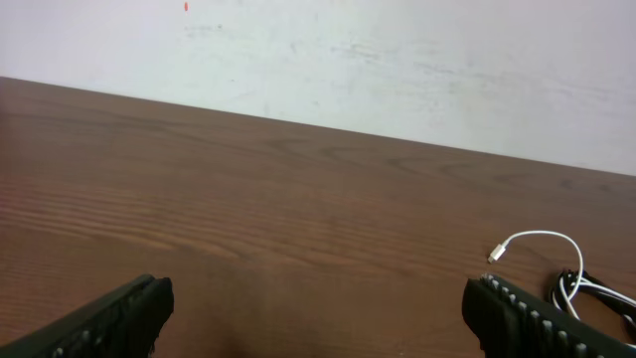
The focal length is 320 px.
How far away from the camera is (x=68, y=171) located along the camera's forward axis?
0.377 m

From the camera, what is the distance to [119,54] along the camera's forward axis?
53.5cm

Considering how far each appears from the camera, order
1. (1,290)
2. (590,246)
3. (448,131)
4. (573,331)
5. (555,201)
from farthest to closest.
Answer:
(448,131) > (555,201) > (590,246) > (1,290) > (573,331)

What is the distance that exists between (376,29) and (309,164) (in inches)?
9.71

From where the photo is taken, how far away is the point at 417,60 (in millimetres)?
543

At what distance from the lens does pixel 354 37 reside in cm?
52.3

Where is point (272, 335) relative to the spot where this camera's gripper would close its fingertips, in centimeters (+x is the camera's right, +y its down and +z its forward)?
(-3.6, 8.8, 15.7)

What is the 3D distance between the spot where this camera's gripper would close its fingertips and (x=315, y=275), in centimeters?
22.1

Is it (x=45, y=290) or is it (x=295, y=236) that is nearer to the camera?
(x=45, y=290)

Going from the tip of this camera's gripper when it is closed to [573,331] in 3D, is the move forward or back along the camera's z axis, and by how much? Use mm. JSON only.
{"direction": "back", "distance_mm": 32}

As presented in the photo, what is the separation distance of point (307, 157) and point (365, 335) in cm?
28.9

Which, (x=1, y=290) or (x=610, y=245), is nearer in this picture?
(x=1, y=290)

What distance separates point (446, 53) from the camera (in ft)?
1.767

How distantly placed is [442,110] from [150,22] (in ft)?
1.695

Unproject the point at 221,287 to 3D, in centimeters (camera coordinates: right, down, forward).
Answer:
(-8.7, 9.4, 28.1)

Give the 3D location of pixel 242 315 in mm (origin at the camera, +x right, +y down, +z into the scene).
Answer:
(-63, 110, 262)

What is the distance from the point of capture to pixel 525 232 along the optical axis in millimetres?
424

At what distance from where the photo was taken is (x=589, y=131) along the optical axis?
24.26 inches

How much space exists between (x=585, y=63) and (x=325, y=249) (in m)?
0.570

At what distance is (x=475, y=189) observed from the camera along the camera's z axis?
0.502 meters

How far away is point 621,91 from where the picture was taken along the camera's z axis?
0.578 m

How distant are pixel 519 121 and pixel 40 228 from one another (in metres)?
0.723

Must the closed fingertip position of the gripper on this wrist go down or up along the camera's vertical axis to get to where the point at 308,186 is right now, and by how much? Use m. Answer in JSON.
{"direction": "up", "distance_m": 0.025}

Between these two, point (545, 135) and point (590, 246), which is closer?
point (590, 246)

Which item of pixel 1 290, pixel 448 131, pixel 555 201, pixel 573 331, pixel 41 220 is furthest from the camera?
pixel 448 131

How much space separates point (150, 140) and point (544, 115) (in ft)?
2.231

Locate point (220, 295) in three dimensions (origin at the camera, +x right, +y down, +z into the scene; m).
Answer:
(-0.085, 0.099, 0.274)
